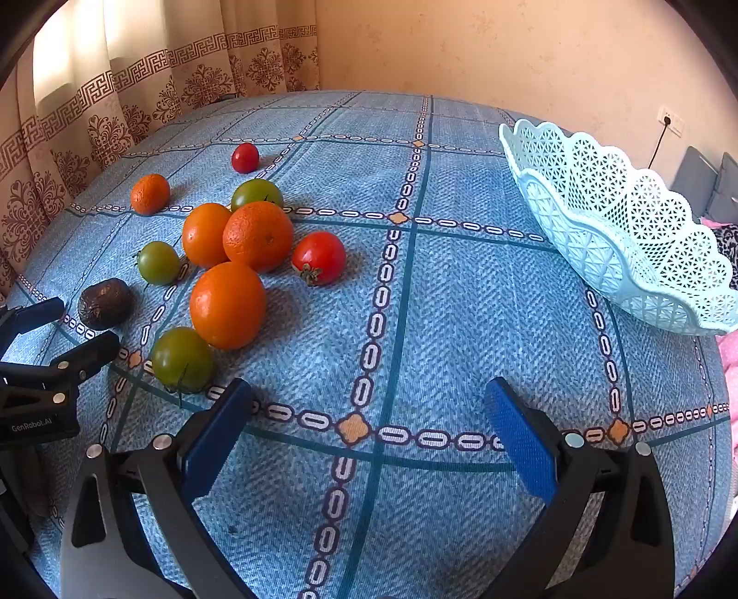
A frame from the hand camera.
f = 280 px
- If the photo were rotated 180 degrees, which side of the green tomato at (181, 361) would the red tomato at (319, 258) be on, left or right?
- left
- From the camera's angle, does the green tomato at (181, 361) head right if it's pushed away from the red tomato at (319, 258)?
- no
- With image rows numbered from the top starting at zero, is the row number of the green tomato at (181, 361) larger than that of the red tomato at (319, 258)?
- yes
